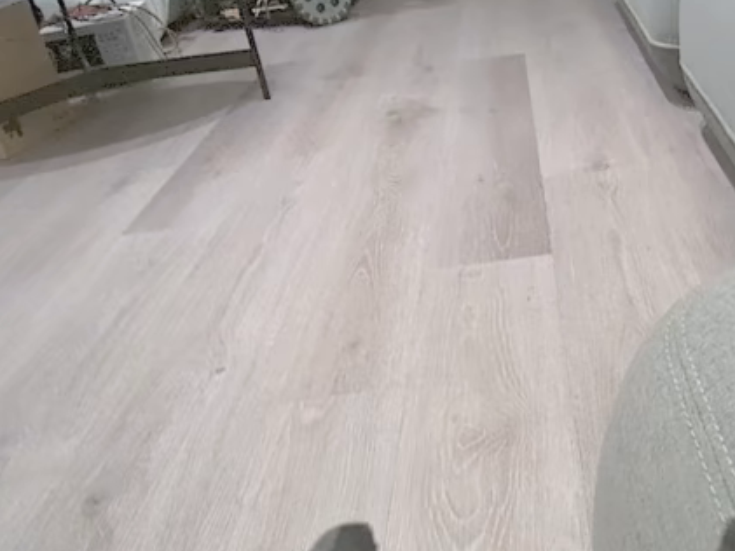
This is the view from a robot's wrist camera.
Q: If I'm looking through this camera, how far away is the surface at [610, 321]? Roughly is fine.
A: About 102 cm.
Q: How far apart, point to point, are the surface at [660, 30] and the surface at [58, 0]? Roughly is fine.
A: About 164 cm.
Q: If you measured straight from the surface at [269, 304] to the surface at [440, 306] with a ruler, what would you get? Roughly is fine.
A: About 25 cm.
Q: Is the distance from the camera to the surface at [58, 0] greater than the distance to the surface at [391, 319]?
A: Yes.
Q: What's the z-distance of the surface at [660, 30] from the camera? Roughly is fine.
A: About 164 cm.
